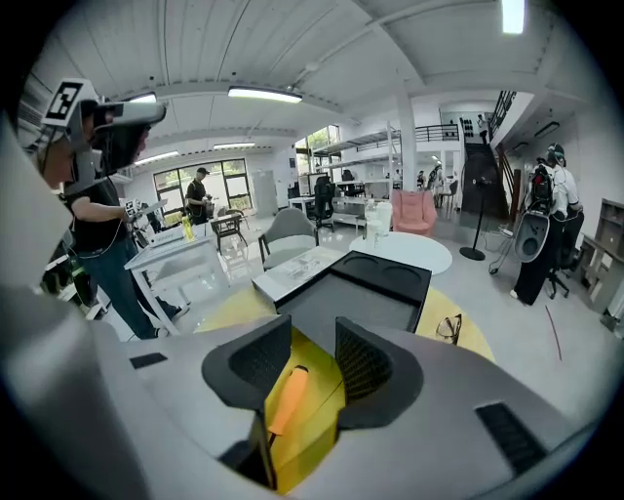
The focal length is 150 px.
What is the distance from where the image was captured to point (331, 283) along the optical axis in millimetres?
297

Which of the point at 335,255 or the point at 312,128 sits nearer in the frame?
the point at 335,255

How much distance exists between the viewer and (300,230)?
144.7 cm

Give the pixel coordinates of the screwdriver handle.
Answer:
(288, 398)

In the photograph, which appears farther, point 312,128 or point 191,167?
point 191,167

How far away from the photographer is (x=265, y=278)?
1.268 feet

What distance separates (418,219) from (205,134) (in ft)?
16.67

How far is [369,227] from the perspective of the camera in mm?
558

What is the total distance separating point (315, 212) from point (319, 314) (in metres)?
2.82

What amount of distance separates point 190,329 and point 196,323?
0.09m

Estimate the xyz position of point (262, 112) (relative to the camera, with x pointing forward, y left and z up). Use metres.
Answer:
(2.651, 1.157, 3.083)

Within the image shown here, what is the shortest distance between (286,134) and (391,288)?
17.196 feet

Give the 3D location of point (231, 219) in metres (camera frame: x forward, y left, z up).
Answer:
(2.563, 1.525, 0.502)

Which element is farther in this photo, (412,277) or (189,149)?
(189,149)

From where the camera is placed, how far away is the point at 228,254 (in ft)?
9.64

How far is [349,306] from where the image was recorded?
0.777ft

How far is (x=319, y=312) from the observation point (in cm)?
23.1

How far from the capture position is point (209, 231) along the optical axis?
0.95 metres
